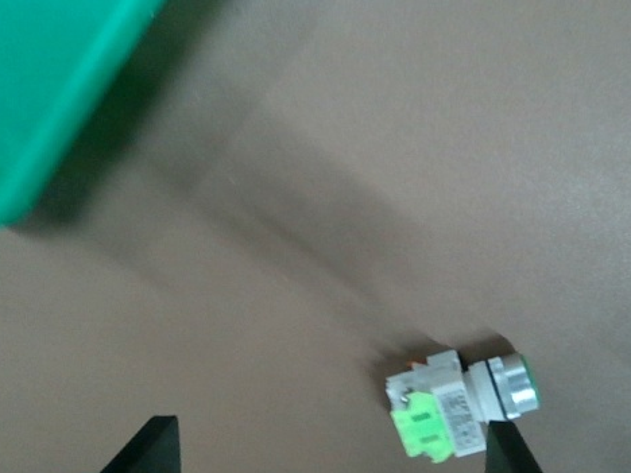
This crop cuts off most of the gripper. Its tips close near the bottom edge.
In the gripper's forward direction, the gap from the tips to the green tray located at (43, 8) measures 5.9 cm.
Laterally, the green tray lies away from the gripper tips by 12.1 cm to the left.
